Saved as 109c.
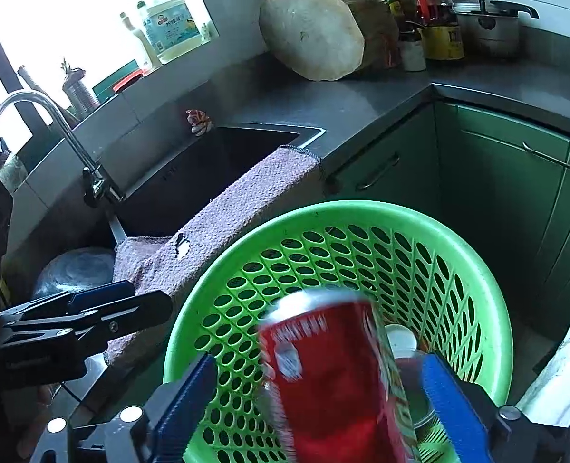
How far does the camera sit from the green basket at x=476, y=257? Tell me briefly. Depth: 180 mm.
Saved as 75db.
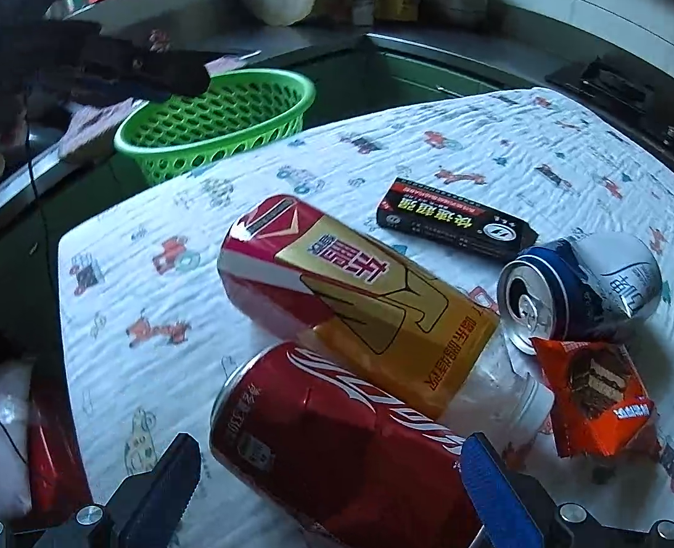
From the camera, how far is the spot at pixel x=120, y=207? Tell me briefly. 328 mm or so.
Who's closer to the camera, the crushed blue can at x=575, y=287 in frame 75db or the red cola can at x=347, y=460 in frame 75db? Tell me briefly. The red cola can, by the look of it.
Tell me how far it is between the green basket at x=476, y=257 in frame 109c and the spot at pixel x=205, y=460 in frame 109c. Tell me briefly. Estimated: 244 mm.
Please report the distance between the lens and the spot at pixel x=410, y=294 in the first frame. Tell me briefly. 283 mm.
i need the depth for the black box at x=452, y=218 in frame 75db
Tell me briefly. Estimated at 264 mm.
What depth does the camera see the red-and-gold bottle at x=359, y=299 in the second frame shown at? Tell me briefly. The red-and-gold bottle at x=359, y=299 in the second frame shown sits about 162 mm away.
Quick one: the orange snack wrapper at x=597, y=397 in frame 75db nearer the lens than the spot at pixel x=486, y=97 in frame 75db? yes
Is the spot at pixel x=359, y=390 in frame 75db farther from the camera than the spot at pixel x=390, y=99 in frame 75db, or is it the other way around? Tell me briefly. I think the spot at pixel x=390, y=99 in frame 75db.
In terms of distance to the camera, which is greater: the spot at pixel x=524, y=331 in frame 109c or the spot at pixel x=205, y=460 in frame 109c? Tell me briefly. The spot at pixel x=524, y=331 in frame 109c lies farther out.
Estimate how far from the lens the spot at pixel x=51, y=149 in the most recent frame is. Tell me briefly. Roughly 500 mm.
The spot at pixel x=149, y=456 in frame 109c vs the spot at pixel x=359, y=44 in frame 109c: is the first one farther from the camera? no
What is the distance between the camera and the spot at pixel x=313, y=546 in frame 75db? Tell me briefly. The spot at pixel x=313, y=546 in frame 75db sits about 143 mm away.
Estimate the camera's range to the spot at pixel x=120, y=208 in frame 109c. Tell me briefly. It's roughly 630 mm from the lens.
